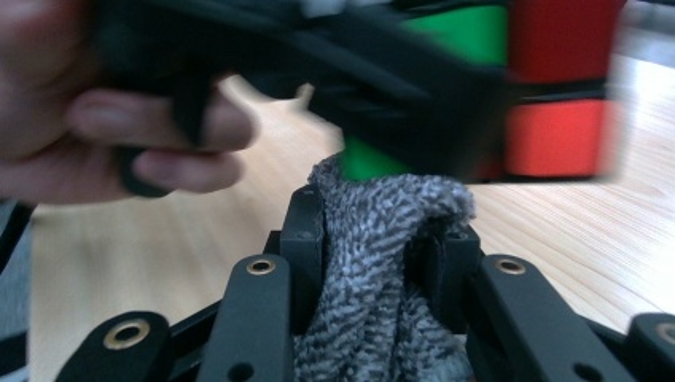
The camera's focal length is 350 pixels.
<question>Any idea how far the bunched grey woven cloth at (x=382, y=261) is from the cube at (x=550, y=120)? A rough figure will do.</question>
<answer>around 5 cm</answer>
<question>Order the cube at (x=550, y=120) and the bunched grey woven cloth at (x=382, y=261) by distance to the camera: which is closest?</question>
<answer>the cube</answer>
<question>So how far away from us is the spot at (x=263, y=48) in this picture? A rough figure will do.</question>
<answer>around 5 cm</answer>
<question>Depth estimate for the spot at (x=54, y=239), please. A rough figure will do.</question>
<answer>around 21 cm</answer>
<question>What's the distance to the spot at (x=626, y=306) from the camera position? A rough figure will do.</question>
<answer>around 17 cm</answer>
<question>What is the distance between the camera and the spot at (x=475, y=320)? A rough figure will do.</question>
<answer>around 8 cm</answer>
